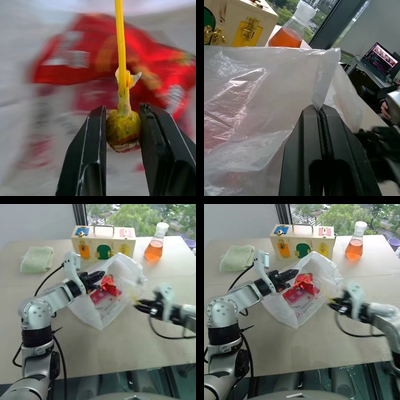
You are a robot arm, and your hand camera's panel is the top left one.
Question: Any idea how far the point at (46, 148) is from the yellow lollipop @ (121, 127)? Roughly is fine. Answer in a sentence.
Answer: Going straight from the point at (46, 148) to the yellow lollipop @ (121, 127) covers 11 centimeters.

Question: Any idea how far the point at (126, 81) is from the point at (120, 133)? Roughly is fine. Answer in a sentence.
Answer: Going straight from the point at (126, 81) to the point at (120, 133) covers 3 centimeters.

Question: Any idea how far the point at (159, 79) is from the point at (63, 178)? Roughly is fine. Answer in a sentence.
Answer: Going straight from the point at (159, 79) to the point at (63, 178) covers 11 centimeters.

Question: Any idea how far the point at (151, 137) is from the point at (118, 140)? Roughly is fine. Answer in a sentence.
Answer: Going straight from the point at (151, 137) to the point at (118, 140) covers 2 centimeters.

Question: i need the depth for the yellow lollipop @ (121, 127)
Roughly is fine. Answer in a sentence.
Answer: The estimated depth of the yellow lollipop @ (121, 127) from the camera is 8 centimeters.

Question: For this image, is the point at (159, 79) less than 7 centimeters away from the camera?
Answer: no

